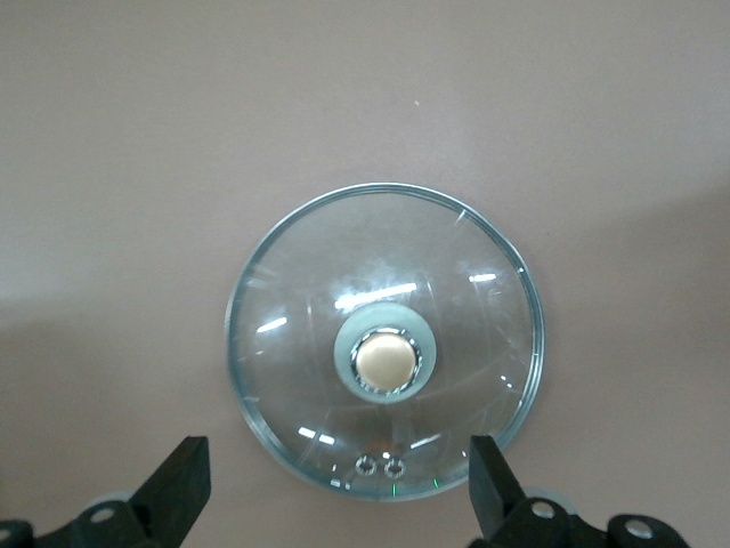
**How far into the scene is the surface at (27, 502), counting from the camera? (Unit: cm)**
34.6 cm.

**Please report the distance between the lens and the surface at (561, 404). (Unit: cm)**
Estimated at 33.5 cm.

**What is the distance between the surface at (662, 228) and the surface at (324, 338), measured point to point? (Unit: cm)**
Somewhere around 26.9 cm.

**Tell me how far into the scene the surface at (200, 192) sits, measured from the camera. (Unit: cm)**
The depth is 33.9 cm.

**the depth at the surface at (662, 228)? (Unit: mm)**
331 mm, roughly.

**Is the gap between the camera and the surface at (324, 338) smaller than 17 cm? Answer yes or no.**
no

